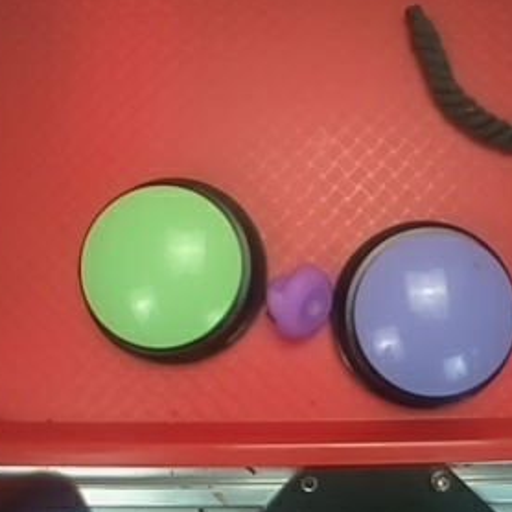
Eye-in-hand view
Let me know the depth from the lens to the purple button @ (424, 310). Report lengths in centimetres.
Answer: 28.4 cm
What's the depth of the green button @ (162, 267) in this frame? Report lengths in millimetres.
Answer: 292 mm
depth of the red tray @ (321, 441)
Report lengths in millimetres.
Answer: 306 mm
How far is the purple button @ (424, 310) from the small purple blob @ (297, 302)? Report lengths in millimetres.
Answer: 65 mm
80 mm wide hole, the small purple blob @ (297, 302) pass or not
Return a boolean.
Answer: True
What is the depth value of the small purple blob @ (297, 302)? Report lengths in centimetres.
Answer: 30.7 cm
